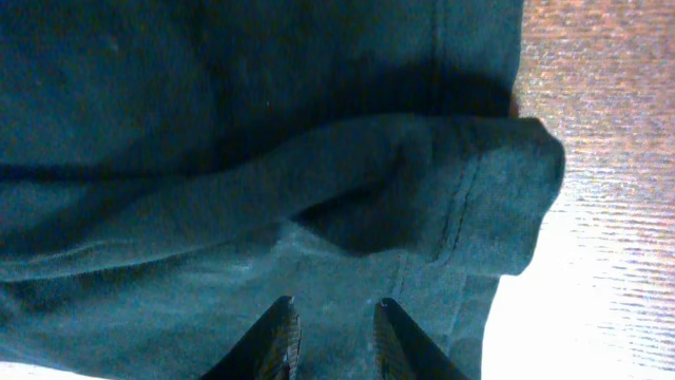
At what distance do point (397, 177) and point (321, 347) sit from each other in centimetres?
8.4

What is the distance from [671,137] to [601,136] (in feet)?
0.061

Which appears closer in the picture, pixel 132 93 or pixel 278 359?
pixel 278 359

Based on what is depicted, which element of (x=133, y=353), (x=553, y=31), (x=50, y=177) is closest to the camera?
(x=553, y=31)

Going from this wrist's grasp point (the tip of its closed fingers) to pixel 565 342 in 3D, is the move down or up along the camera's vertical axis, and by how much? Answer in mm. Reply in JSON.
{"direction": "down", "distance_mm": 23}

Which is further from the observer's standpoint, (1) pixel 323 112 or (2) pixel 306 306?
(2) pixel 306 306

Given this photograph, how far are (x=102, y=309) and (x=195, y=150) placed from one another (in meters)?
0.085

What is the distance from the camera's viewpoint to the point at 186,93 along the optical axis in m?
0.112

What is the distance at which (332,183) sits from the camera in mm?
103

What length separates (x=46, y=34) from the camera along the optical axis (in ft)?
0.361

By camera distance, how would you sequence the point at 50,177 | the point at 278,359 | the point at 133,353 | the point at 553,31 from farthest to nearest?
the point at 133,353
the point at 50,177
the point at 553,31
the point at 278,359

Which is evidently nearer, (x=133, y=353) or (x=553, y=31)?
(x=553, y=31)

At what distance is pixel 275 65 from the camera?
10.6 cm

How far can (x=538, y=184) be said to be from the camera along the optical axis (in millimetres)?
86

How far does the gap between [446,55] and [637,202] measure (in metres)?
0.077

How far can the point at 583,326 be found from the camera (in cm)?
12.4

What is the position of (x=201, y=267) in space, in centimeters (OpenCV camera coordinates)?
(-4.9, 2.9, 12.7)

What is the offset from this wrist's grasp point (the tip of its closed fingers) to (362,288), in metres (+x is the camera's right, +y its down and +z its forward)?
(0.010, 0.002, 0.032)

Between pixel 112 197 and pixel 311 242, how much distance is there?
0.077 meters

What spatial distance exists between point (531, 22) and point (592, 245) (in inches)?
2.94

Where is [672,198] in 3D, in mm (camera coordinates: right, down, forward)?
(105, 3, 105)

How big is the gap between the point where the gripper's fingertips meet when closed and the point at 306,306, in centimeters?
4.1

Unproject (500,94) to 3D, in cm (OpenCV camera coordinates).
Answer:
(4.9, -2.8, 10.0)

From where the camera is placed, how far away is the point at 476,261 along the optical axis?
0.095 metres

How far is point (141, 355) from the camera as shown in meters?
0.155

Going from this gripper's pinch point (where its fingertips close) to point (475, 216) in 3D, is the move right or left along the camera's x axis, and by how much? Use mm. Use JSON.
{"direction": "right", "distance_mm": 37}

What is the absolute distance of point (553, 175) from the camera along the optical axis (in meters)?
0.085
